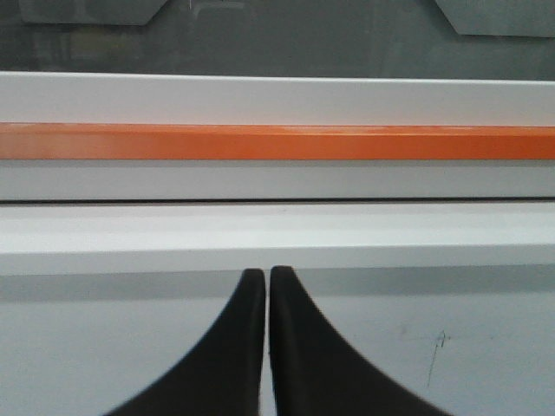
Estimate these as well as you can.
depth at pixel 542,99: 35 centimetres.
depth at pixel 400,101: 34 centimetres.
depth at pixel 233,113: 33 centimetres.
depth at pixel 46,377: 34 centimetres.
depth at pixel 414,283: 34 centimetres.
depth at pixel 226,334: 8 centimetres.
